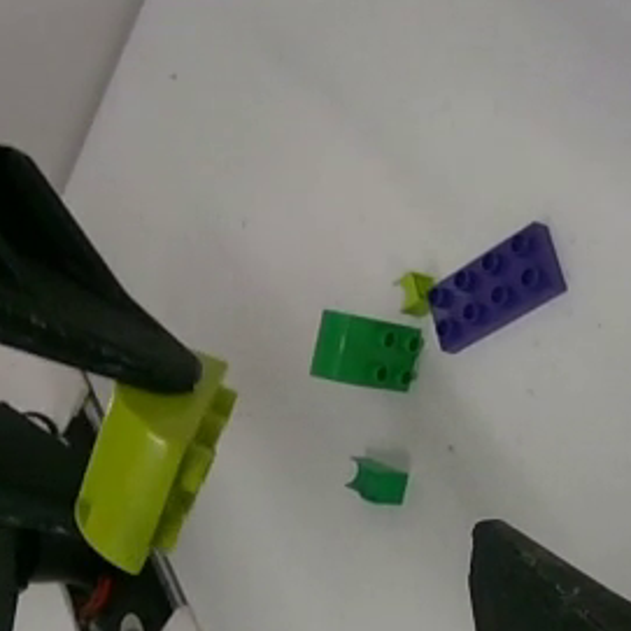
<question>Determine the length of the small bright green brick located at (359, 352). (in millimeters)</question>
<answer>49</answer>
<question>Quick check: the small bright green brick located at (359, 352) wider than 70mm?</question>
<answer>No.</answer>
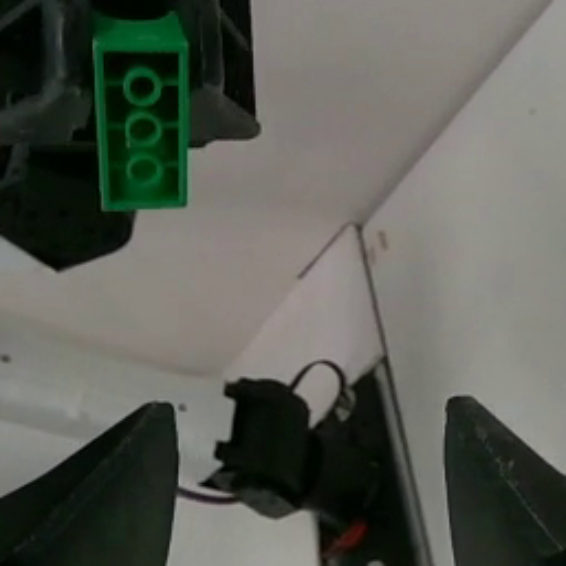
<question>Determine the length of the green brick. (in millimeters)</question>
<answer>34</answer>
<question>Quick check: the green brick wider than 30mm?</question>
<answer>No.</answer>
